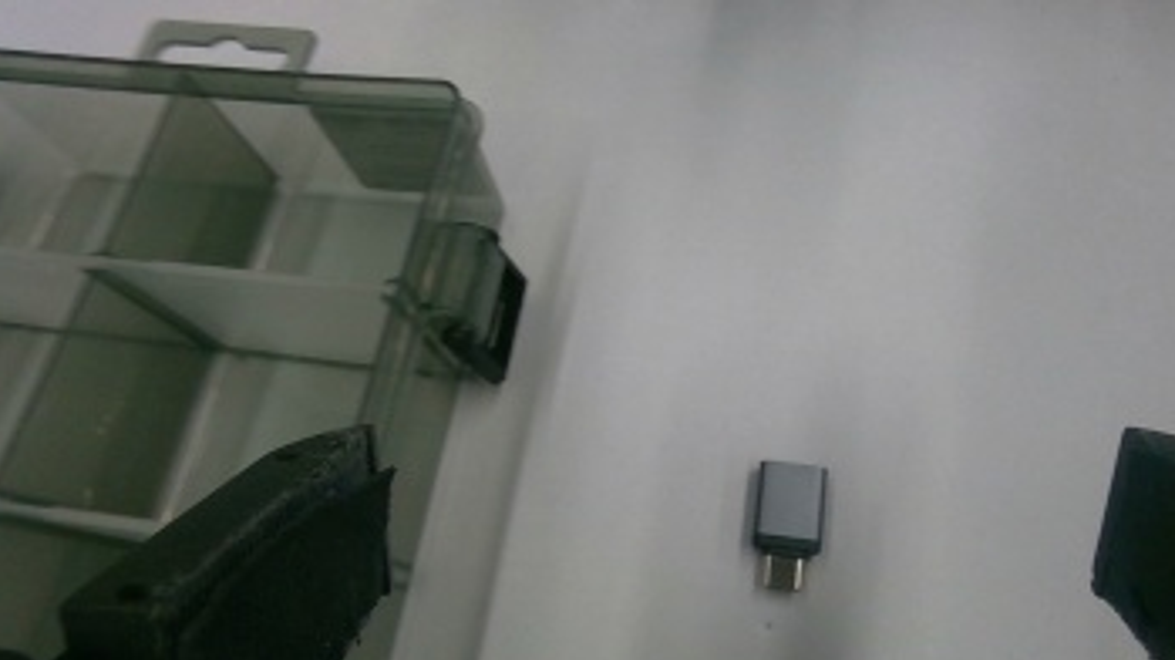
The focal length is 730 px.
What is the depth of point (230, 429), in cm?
17.3
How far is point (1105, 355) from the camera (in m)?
0.17
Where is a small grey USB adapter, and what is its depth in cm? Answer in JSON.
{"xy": [789, 533], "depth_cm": 15.2}
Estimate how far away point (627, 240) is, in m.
0.19
